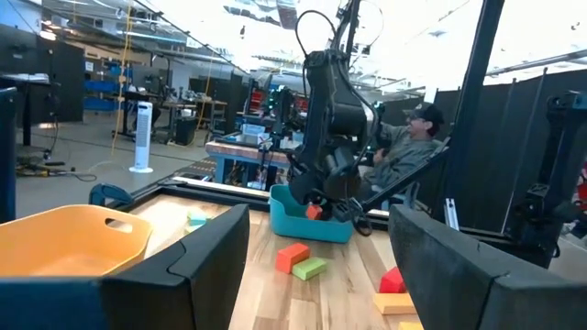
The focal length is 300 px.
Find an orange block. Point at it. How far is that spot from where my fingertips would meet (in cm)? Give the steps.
Where the fingertips would meet: at (323, 219), depth ≈ 11.0 cm
Orange block: at (294, 253), depth ≈ 50.8 cm
Forward = object depth - fingertip depth = 50.8 - 11.0 = 39.8 cm
Right of the fingertips ≈ -1.1 cm
Down from the fingertips ≈ 12.8 cm
Straight-line distance = √(forward² + right² + down²) = √(39.8² + (-1.1)² + 12.8²) = 41.8 cm
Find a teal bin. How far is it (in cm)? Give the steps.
Location: (292, 225)
Opposite edges: (268, 202), (338, 242)
Apparent size = √((338 - 268)² + (242 - 202)²) = 81 px
True size ≈ 16.9 cm
Distance from the camera = focal length · true size / apparent size = 300 · 16.9 / 81 = 62.6 cm
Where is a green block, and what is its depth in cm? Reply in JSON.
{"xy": [310, 267], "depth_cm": 50.0}
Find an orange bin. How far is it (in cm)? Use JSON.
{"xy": [76, 239], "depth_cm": 42.9}
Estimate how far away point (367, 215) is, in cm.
80.6
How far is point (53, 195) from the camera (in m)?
2.669
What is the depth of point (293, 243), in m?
0.612
